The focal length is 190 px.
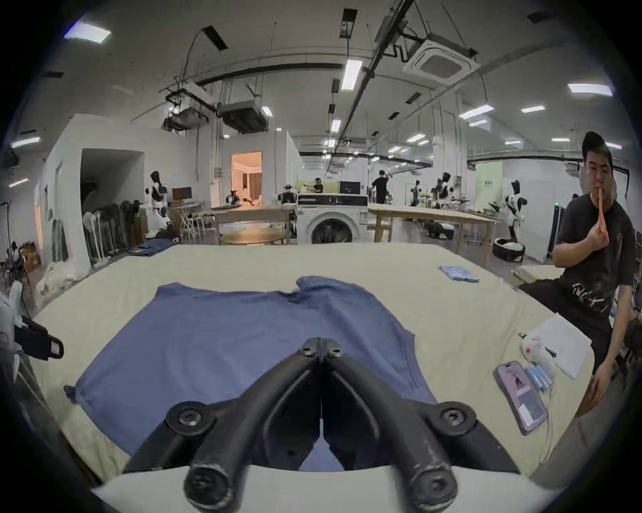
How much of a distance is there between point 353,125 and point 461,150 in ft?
16.445

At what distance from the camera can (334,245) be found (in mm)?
1041

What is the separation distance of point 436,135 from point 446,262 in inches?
271.84

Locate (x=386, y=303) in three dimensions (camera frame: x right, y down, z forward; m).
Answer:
(0.173, 0.125, 0.476)

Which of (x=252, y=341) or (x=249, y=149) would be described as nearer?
(x=252, y=341)

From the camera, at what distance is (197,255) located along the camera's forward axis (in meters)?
0.833

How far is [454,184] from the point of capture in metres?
5.058

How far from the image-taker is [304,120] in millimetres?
7415

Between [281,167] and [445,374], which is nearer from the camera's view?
[445,374]

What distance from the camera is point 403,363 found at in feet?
0.923

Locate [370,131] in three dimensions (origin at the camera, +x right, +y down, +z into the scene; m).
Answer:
(2.367, -5.952, 7.615)

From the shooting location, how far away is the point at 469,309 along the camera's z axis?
1.369 ft

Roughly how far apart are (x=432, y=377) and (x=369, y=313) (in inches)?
8.05

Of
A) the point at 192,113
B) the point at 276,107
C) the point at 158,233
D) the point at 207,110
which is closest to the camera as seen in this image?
the point at 158,233

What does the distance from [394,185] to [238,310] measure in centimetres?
829.8

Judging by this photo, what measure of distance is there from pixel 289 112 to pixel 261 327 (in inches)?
380.30

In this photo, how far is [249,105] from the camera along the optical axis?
12.423 ft

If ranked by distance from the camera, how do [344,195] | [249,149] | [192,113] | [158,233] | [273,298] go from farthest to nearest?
[249,149], [192,113], [158,233], [344,195], [273,298]

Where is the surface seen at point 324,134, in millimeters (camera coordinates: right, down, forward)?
(148, -5652, 7668)

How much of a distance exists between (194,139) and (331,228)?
244.85 inches

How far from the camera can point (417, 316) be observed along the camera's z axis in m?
0.410

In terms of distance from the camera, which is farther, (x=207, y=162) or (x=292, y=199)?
(x=207, y=162)

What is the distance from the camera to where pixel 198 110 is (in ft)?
12.343
